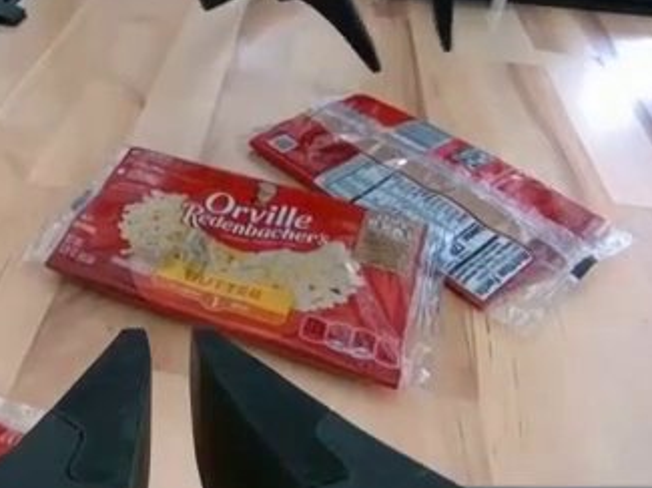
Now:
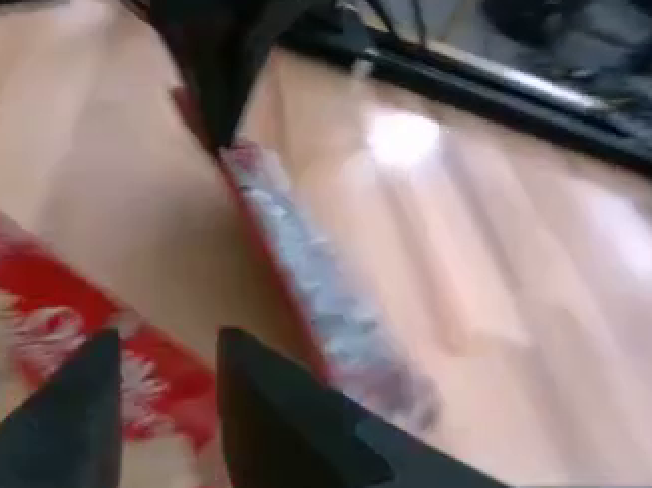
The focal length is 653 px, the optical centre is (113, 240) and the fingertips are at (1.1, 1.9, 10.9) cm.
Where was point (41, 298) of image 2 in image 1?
[201, 191]
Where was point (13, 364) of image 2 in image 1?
[207, 232]
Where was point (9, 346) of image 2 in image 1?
[197, 223]
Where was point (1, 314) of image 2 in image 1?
[181, 207]
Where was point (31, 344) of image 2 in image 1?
[211, 217]
